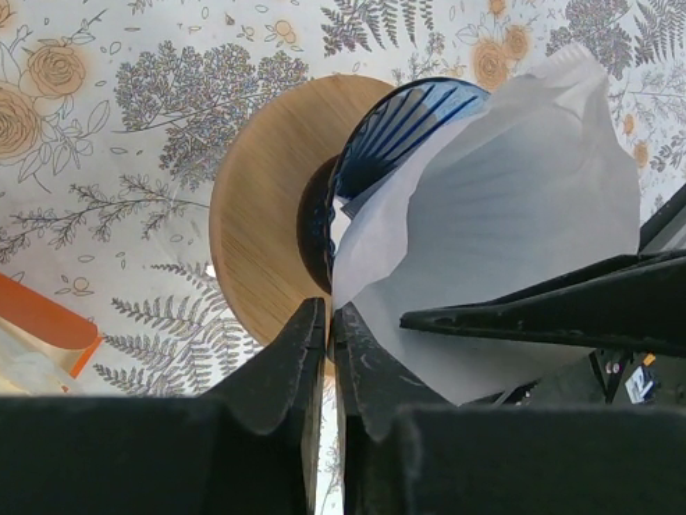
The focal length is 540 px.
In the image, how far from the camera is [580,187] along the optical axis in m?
0.177

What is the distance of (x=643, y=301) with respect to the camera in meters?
0.118

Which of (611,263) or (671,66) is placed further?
(671,66)

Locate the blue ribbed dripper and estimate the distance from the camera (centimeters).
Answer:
(395,132), 17.6 centimeters

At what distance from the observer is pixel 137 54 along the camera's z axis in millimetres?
302

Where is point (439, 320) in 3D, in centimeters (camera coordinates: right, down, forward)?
(2.9, 1.9, 16.3)

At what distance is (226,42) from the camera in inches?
13.01

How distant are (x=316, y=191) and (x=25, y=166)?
0.175m

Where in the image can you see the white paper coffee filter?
(500,223)

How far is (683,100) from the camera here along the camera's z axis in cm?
63.4

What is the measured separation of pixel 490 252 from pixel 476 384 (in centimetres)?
4.8

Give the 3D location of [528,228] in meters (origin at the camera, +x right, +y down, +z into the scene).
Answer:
(0.063, -0.010, 0.186)

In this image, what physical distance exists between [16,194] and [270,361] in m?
0.241

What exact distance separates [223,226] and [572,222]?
0.118 m

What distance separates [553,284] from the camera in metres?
0.154

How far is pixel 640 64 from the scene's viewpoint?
0.582 m

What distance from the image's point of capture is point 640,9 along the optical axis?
57.6 centimetres

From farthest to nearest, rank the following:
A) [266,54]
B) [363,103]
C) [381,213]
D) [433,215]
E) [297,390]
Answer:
[266,54]
[363,103]
[433,215]
[381,213]
[297,390]

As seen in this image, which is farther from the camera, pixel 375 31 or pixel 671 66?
pixel 671 66
